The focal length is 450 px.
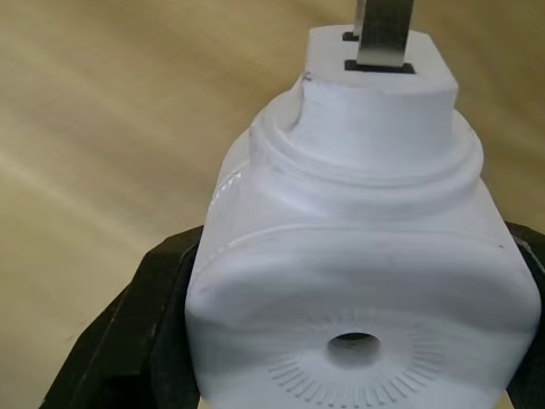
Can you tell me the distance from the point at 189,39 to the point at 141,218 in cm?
5.1

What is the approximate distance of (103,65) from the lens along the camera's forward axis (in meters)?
0.11

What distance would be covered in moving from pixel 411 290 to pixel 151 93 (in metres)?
0.08

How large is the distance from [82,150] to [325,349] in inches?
3.38

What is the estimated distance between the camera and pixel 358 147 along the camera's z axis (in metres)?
0.06

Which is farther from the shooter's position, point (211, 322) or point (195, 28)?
point (195, 28)

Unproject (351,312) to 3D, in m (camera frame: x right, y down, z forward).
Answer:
(0.012, 0.016, 0.065)

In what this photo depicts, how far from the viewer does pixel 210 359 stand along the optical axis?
0.07 metres

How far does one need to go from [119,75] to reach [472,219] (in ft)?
0.30

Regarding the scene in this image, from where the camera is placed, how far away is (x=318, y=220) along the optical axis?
6.3cm

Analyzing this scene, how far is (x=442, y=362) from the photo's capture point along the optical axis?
0.240 ft

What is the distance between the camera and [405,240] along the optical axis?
6.1cm

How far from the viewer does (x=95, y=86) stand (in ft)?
0.38

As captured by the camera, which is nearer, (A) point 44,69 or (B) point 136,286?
(B) point 136,286

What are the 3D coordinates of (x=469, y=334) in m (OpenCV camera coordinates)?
(0.031, 0.020, 0.067)

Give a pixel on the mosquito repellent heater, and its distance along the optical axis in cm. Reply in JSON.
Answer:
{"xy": [355, 303], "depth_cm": 6.3}

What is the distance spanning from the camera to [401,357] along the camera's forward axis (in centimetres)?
7.3

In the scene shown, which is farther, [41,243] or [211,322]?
[41,243]
